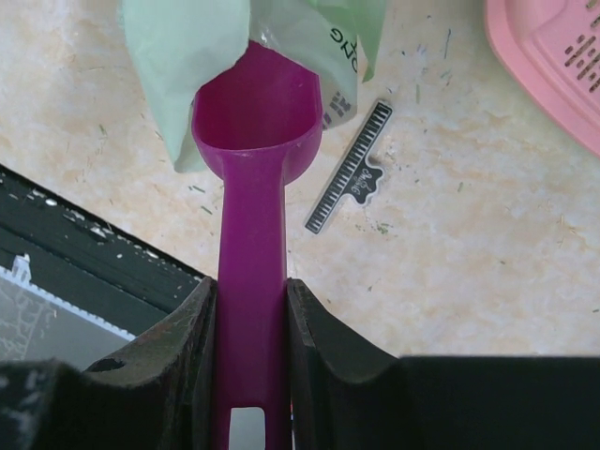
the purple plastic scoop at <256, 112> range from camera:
19.2 cm
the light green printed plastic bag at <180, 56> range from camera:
19.1 cm
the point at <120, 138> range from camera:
40.7 cm
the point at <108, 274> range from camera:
46.4 cm
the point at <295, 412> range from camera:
10.5 cm
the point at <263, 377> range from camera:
11.6 cm
